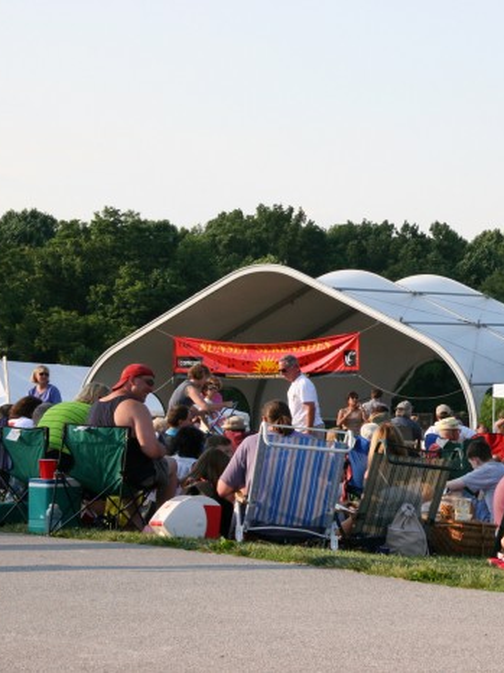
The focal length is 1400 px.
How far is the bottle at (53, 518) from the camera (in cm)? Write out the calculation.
Opposite edges: (52, 503), (54, 532)
Physical span: about 23.8 cm
Apparent span = sqrt((54 - 52)^2 + (532 - 503)^2) = 29 px
Depth = focal length * physical span / apparent span = 1400 * 23.8 / 29 = 1149.0 cm
